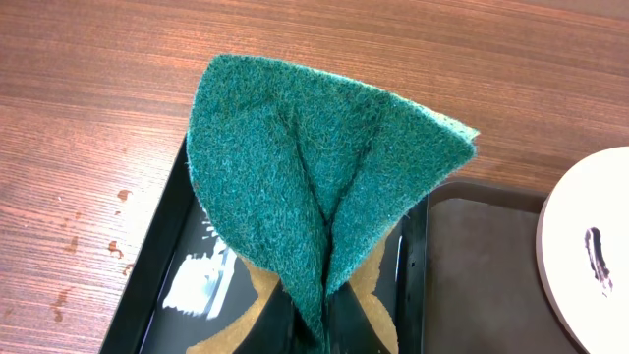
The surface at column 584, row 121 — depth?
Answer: Its depth is about 31.9 cm.
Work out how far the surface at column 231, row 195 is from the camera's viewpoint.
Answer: Roughly 8.2 cm.
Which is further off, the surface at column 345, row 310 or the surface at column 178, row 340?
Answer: My answer is the surface at column 178, row 340.
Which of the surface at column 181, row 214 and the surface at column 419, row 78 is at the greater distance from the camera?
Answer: The surface at column 419, row 78, I'd say.
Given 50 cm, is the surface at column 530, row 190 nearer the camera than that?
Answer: yes
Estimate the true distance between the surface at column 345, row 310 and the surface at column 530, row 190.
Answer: Just about 26.6 cm.
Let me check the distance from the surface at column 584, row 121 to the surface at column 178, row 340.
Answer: Roughly 41.7 cm in a straight line.
